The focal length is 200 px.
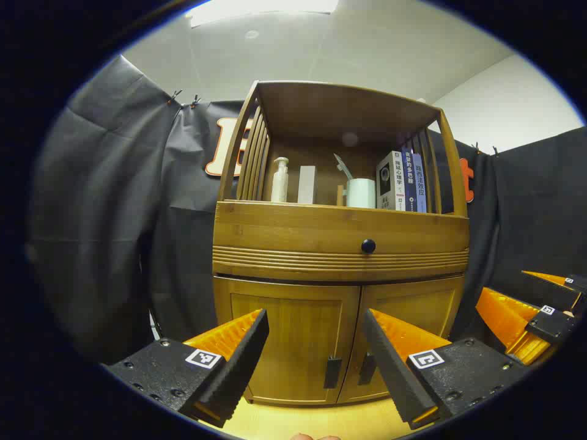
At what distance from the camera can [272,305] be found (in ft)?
1.096

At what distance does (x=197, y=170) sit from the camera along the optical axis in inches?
30.19

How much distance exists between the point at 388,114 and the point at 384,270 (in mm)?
576

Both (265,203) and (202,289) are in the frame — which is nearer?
(265,203)

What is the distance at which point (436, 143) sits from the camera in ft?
2.278

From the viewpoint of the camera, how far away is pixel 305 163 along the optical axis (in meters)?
0.742

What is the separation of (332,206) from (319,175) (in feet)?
1.415

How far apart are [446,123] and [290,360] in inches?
33.17

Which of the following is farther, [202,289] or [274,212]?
[202,289]

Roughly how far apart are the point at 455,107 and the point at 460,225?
64.08 inches

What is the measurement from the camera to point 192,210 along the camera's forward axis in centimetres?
71.8

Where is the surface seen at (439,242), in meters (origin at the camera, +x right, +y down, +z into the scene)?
(0.296, 0.053, 0.315)

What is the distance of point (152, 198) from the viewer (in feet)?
1.971

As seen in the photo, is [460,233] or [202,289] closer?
[460,233]

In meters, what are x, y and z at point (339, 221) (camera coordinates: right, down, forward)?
(0.080, 0.003, 0.334)

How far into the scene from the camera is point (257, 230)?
0.343m

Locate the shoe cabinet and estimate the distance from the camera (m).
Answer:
[340, 244], 0.330 m

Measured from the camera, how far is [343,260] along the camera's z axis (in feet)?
1.076
